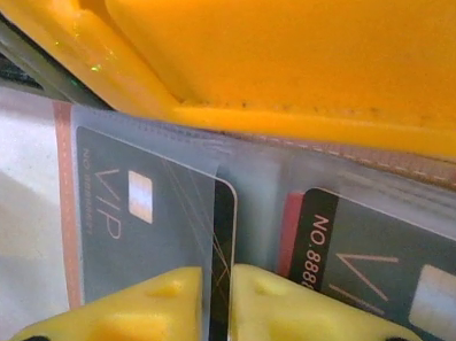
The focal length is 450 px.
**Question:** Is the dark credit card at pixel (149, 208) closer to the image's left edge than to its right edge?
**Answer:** Yes.

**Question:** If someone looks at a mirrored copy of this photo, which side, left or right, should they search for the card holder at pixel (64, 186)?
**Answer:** Right.

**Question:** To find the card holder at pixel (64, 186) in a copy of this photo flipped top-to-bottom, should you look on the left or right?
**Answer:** Left.

